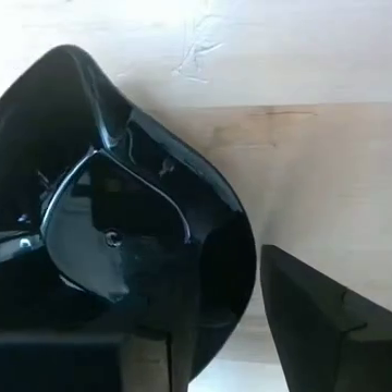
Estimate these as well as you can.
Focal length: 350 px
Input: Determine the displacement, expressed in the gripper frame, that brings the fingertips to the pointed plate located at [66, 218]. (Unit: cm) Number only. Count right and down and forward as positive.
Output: -4.5, -1.8, -1.2
